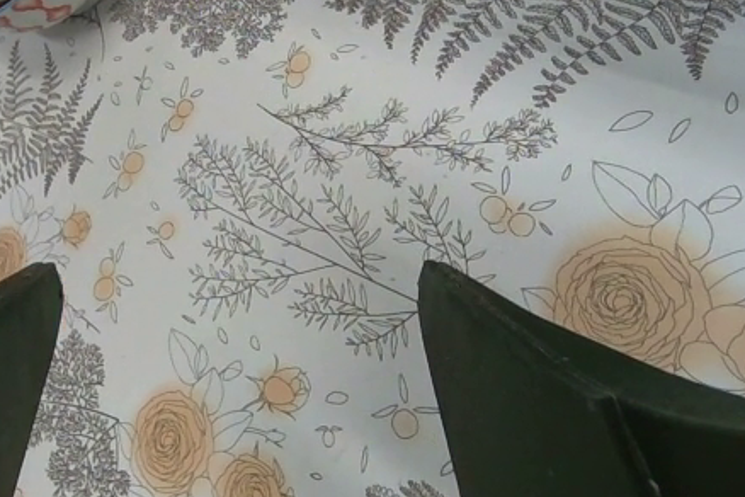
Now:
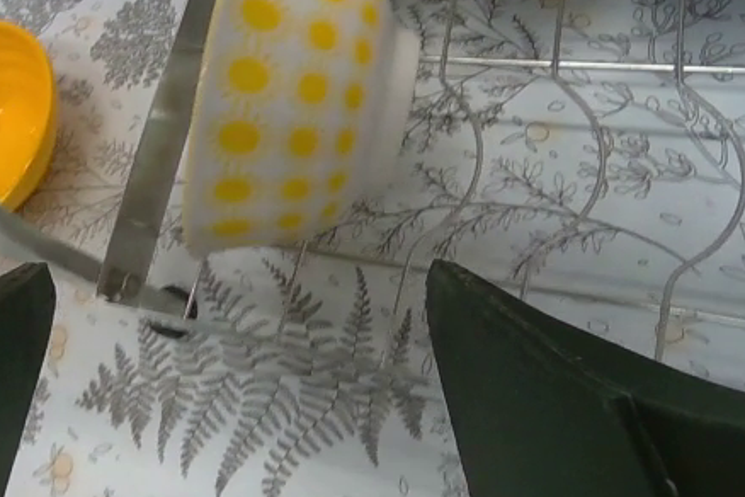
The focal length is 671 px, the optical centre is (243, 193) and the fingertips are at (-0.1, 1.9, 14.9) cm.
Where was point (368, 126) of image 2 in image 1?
out of view
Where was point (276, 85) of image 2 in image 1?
out of view
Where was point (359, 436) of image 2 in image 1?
[681, 46]
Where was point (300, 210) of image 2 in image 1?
out of view
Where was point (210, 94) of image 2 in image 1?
out of view
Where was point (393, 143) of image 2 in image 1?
out of view
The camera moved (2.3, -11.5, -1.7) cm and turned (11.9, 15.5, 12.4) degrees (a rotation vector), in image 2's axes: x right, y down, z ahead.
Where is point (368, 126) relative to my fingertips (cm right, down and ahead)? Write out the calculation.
Same point in image 1: out of view, so can't triangulate
Depth by eye ≈ 18.3 cm
Right of the camera = (x − centre x) × depth ÷ focal length = (368 − 243) × 18.3 ÷ 671 = 3.4 cm
Down from the camera = (y − centre y) × depth ÷ focal length = (126 − 193) × 18.3 ÷ 671 = -1.8 cm
Offset = (right, down, depth) − fingertips = (3.4, -1.8, 18.3) − (-0.1, 1.9, 14.9) = (3.5, -3.7, 3.4) cm
Is that point where the fingertips would close? no
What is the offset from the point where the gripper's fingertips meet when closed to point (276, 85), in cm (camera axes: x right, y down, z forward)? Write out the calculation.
Same point in image 1: out of view, so can't triangulate
Depth by eye ≈ 17.0 cm
Right of the camera = (x − centre x) × depth ÷ focal length = (276 − 243) × 17.0 ÷ 671 = 0.8 cm
Down from the camera = (y − centre y) × depth ÷ focal length = (85 − 193) × 17.0 ÷ 671 = -2.7 cm
Offset = (right, down, depth) − fingertips = (0.8, -2.7, 17.0) − (-0.1, 1.9, 14.9) = (0.9, -4.6, 2.1) cm
Is that point where the fingertips would close? no
